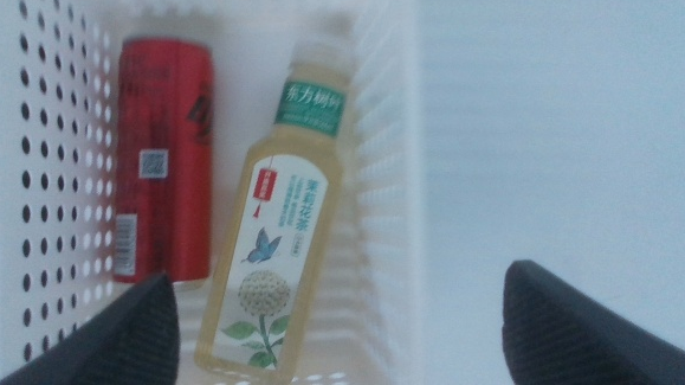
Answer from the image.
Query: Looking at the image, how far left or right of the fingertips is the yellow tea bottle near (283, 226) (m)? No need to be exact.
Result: 0.03 left
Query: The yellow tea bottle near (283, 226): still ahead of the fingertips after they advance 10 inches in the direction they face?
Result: nope
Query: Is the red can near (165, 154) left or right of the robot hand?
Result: left
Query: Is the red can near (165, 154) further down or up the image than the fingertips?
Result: up
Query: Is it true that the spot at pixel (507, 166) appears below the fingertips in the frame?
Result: nope
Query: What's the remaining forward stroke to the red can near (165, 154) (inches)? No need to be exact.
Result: 7
